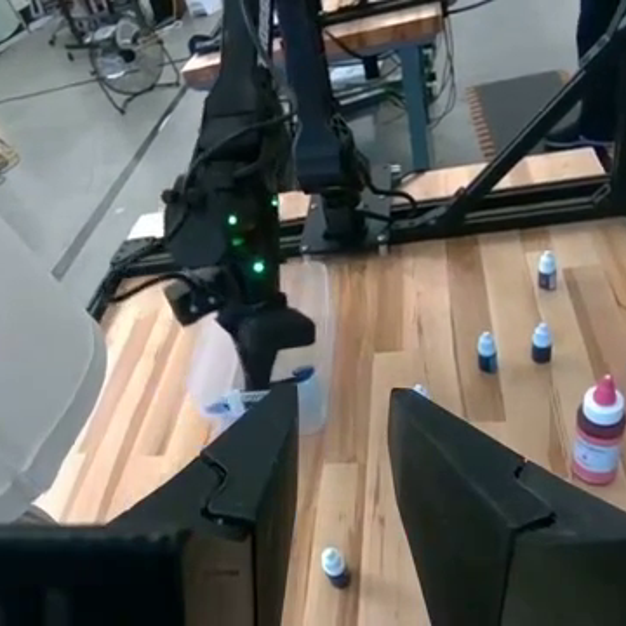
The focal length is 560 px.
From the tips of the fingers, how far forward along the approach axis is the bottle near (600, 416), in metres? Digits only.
0.281
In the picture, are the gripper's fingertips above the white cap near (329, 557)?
yes
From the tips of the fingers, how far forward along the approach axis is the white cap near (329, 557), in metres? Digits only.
0.262
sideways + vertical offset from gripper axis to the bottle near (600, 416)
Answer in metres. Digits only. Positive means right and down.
+0.218, +0.161
